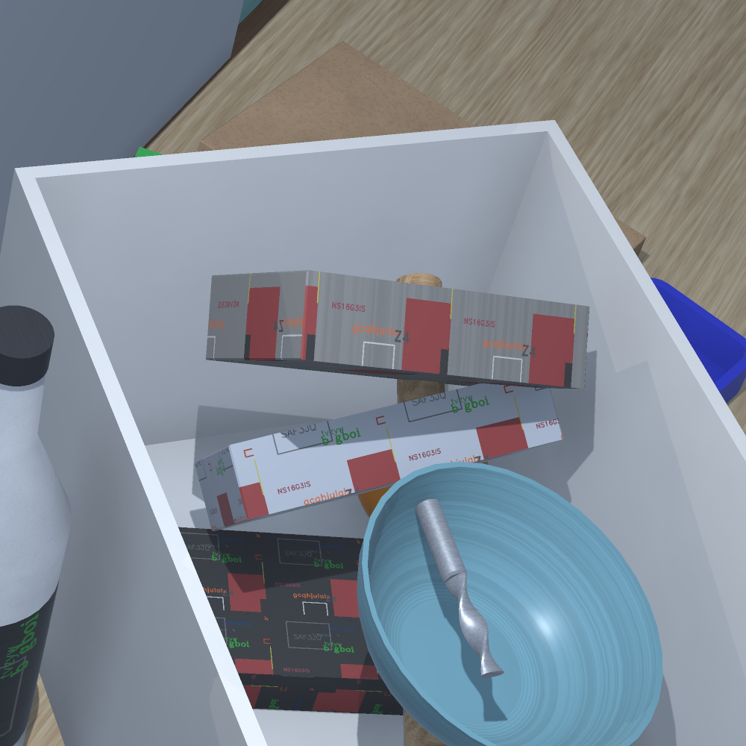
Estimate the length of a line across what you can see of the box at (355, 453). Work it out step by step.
Actual size ≈ 18.9 cm
Opposite edges: (202, 493), (554, 403)
Apparent size = √((554 - 202)² + (493 - 403)²) = 363 px
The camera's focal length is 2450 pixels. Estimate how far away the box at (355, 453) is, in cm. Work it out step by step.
Distance = focal length · actual size / apparent size = 2450 · 18.9 / 363 = 127.6 cm
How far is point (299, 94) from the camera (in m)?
1.569
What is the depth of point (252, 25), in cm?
279.0
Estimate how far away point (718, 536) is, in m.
1.196
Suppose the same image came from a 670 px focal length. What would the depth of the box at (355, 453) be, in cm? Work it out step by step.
Distance = focal length · actual size / apparent size = 670 · 18.9 / 363 = 34.9 cm
